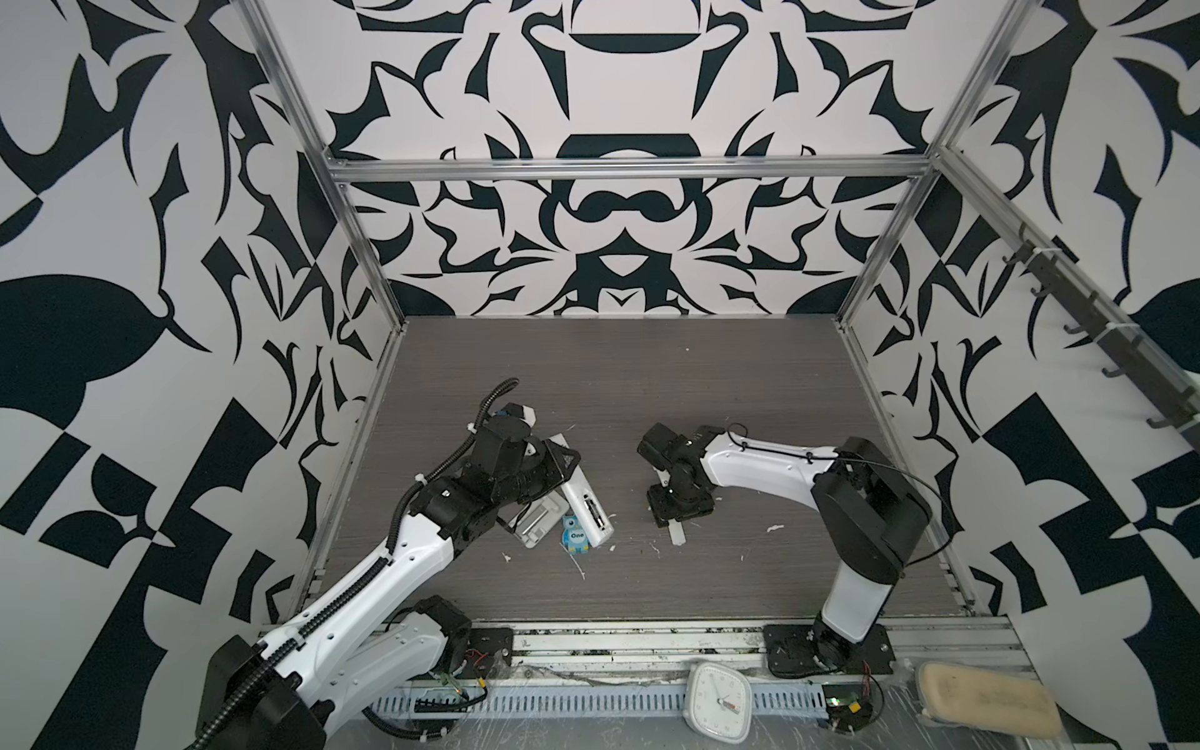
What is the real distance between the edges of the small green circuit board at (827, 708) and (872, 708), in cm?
6.6
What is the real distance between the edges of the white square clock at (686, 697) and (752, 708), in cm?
9.8
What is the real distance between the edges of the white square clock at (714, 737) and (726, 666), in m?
0.087
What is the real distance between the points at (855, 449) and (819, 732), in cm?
47.9
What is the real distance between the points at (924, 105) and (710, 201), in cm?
41.4
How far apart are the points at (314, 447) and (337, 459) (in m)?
0.097
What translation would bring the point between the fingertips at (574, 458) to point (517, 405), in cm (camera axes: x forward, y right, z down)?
-4.0, -8.7, -9.0
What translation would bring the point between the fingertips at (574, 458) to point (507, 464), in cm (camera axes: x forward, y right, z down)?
-18.7, -7.3, -2.8
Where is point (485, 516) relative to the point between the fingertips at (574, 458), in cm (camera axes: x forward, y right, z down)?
-21.7, -9.4, 2.7
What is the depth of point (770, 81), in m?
0.844
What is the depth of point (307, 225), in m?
0.895
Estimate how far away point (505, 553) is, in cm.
85.4
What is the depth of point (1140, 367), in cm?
55.5
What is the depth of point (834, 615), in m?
0.633
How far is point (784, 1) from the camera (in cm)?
75.8
